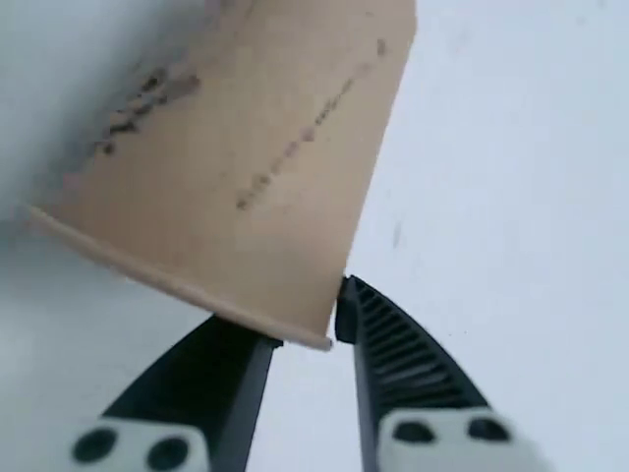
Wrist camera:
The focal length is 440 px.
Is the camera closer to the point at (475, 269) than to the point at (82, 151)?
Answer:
no
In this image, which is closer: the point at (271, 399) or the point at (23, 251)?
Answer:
point at (23, 251)
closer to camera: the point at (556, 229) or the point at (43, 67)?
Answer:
point at (43, 67)
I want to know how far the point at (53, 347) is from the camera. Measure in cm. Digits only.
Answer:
13.0
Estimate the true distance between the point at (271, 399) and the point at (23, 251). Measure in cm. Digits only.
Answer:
9.2
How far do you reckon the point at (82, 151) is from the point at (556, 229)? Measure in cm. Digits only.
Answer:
19.6
